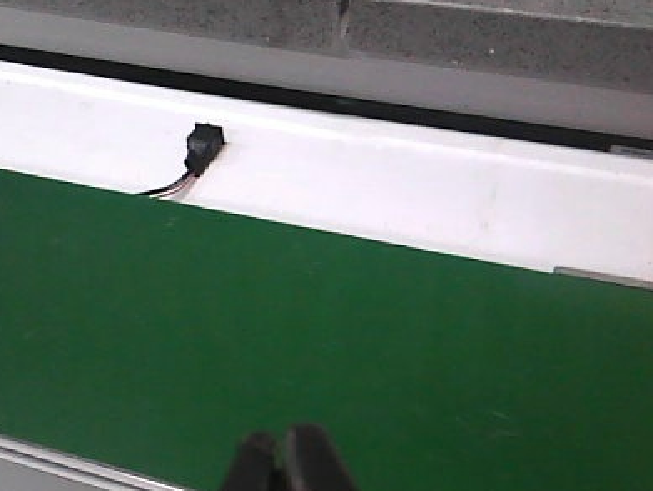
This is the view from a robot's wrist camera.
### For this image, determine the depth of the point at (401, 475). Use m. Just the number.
0.315

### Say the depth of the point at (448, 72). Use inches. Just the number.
21.1

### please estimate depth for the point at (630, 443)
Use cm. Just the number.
32.1

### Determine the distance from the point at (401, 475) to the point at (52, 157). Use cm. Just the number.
36.6

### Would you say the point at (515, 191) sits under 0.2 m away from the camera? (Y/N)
N

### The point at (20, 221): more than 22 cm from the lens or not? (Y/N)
Y

